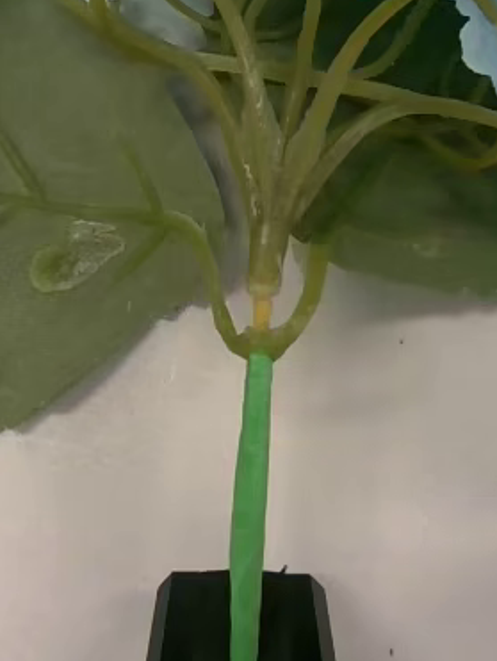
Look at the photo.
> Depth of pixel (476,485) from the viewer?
4.7 inches
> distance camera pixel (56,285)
4.6 inches
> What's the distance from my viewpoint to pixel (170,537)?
4.6 inches
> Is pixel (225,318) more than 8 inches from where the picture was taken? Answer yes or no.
No
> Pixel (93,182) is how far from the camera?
4.6 inches
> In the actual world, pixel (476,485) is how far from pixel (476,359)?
0.8 inches
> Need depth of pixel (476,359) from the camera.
4.7 inches
